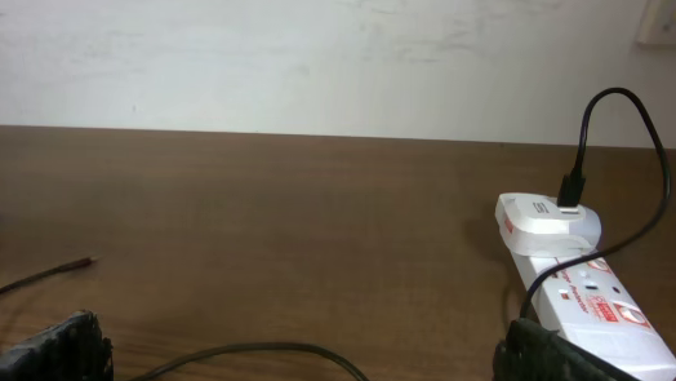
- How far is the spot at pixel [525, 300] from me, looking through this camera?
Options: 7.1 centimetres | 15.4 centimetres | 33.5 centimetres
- 33.5 centimetres
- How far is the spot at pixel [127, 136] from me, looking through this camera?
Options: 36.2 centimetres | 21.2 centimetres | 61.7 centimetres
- 61.7 centimetres
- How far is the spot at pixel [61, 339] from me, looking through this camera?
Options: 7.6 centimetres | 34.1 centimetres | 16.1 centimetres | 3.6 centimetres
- 7.6 centimetres
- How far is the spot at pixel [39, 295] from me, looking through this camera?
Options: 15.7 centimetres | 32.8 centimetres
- 32.8 centimetres
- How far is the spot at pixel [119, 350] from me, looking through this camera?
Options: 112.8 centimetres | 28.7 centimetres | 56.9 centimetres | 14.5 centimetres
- 28.7 centimetres
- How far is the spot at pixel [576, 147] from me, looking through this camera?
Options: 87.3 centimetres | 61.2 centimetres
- 61.2 centimetres
